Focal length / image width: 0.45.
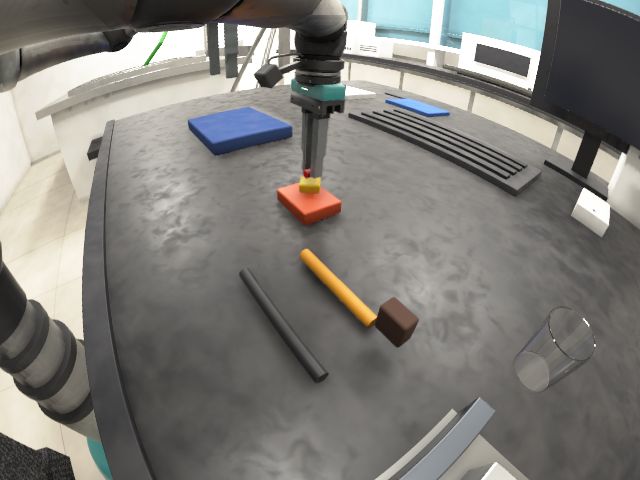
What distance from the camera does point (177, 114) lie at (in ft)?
3.264

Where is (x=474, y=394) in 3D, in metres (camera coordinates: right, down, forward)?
(0.153, 0.153, 0.227)

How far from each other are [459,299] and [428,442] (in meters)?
0.183

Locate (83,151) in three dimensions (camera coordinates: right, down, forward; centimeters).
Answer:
(-197.0, -73.7, 174.1)

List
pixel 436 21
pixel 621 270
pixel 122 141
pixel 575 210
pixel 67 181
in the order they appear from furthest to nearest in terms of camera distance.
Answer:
pixel 436 21 > pixel 67 181 > pixel 122 141 > pixel 575 210 > pixel 621 270

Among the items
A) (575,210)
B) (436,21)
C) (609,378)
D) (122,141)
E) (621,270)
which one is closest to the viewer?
(609,378)

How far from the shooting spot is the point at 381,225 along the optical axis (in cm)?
43.8

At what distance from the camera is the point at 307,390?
0.779 feet

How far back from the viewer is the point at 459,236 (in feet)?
1.392

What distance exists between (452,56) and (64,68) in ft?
17.733

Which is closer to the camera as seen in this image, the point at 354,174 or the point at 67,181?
the point at 354,174

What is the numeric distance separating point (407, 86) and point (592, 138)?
8.210 feet

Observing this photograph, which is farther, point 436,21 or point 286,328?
point 436,21

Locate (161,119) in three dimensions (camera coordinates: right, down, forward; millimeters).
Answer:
(-630, -479, 953)

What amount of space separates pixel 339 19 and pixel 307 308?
1.077ft

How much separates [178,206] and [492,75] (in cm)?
282.2

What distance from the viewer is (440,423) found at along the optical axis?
208 millimetres

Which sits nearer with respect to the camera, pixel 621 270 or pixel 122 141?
pixel 621 270

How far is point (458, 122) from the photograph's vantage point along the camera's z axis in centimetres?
103.0

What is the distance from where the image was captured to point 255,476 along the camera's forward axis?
0.172m

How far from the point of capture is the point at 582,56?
18.23 inches

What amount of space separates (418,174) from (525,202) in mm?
266

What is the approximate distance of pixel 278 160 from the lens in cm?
61.3
